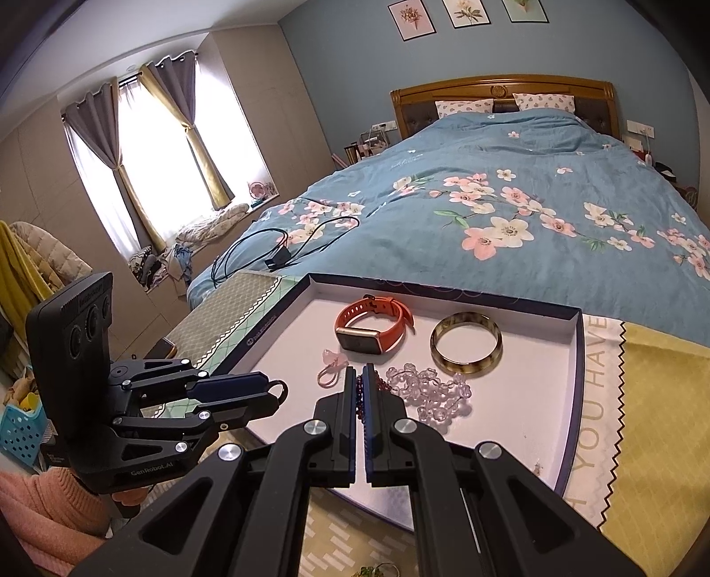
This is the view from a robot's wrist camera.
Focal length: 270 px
Q1. Relative to the tray near (526, 405), is the cloth near (573, 223) up or down in the image?
A. up B. down
A1. A

Q2. which way does the tray near (526, 405) need to move to get to the orange watch near (368, 341)? left or right?
A. left B. right
A2. A

Q3. Which is it for the tray near (526, 405) to reach the cloth near (573, 223): farther from the camera, or closer to it?
A. farther B. closer
A3. A

Q4. Which horizontal direction does the orange watch near (368, 341) take toward the cloth near (573, 223) in this image, right or left?
A. right B. left
A4. A

Q5. width of the orange watch near (368, 341) less than 4cm?
A. No B. Yes
A5. A

Q6. Relative to the photo, should the cloth near (573, 223) be pushed down or up so it arrives at the orange watch near (368, 341)?
A. down B. up
A6. A

Q7. Would getting the orange watch near (368, 341) to the cloth near (573, 223) involve moving it closer to the camera or farther from the camera?
A. closer B. farther
A7. B

